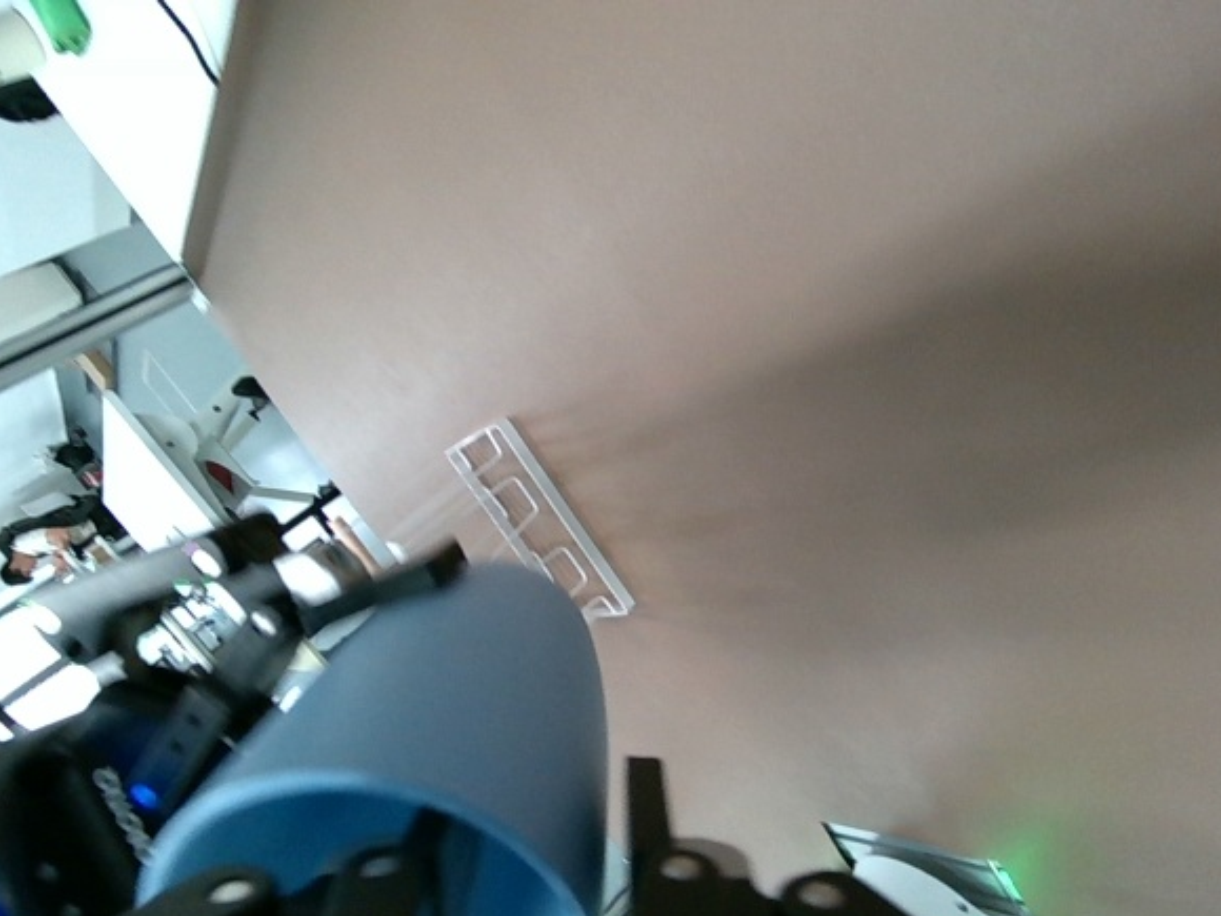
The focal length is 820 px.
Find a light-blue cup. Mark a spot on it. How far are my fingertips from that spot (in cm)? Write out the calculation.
Where the fingertips would meet: pixel (553, 805), depth ≈ 16.4 cm
Light-blue cup: pixel (455, 706), depth ≈ 14.7 cm
Forward = object depth - fingertip depth = 14.7 - 16.4 = -1.7 cm
Right of the fingertips ≈ -1.7 cm
Down from the fingertips ≈ -2.4 cm
Straight-line distance = √(forward² + right² + down²) = √((-1.7)² + (-1.7)² + (-2.4)²) = 3.4 cm
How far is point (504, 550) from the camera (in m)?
0.994
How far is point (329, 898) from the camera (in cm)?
11.1
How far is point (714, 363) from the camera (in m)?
0.567
